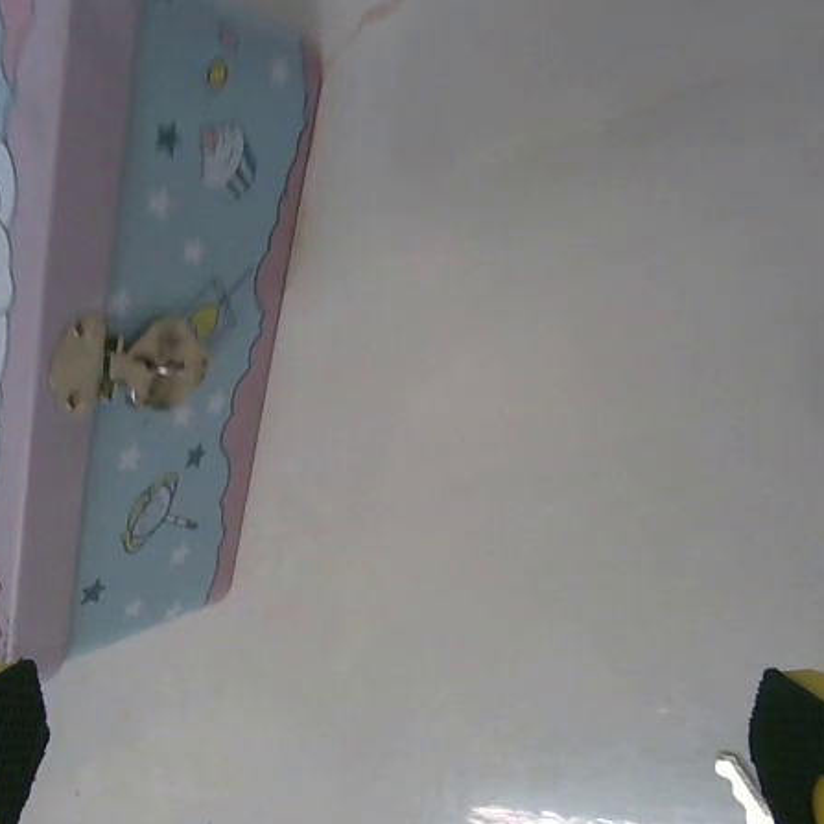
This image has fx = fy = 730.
- the key at (x=740, y=784) side relative to gripper (left/right): Right.
- forward end effector travel left to the key at (x=740, y=784): 34 millimetres.
- gripper line to the key at (x=740, y=784), vertical (wrist cam): Down by 59 millimetres.
